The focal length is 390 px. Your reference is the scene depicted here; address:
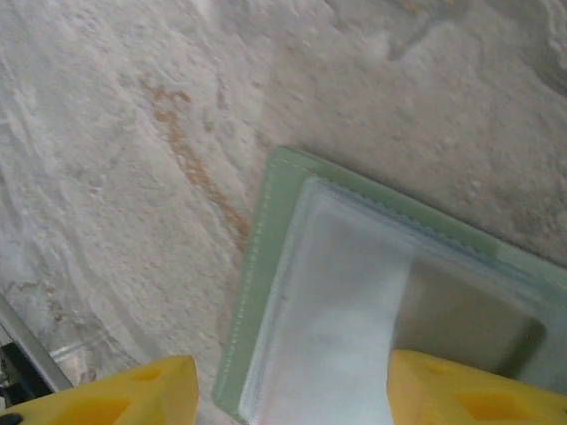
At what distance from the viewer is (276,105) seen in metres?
0.110

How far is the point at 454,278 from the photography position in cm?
8.5

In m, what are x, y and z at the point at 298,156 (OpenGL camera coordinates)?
(0.004, 0.015, -0.109)

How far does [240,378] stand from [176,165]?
0.083 metres

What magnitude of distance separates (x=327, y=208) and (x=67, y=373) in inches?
9.93

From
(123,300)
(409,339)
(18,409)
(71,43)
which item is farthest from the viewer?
(123,300)

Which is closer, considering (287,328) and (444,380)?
(444,380)

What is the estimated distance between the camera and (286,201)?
114 millimetres

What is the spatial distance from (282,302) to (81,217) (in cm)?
12.9

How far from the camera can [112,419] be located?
0.236 ft

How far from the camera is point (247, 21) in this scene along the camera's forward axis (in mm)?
109

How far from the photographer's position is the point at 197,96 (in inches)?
5.03

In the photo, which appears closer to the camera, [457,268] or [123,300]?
[457,268]

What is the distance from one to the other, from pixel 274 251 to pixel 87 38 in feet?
0.390

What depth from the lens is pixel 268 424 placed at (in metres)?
0.138

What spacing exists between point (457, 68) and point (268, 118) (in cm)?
5.1

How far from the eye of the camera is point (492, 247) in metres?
0.081

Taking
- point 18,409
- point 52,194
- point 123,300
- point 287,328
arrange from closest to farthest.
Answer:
point 18,409 < point 287,328 < point 123,300 < point 52,194

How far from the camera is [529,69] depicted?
0.072 m

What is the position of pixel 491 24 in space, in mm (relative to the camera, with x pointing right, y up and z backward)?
(40, 36, -75)

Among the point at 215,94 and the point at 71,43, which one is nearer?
the point at 215,94

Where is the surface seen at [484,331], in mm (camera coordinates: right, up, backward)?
(44, -26, -83)

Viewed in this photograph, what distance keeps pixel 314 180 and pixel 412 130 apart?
0.029 meters
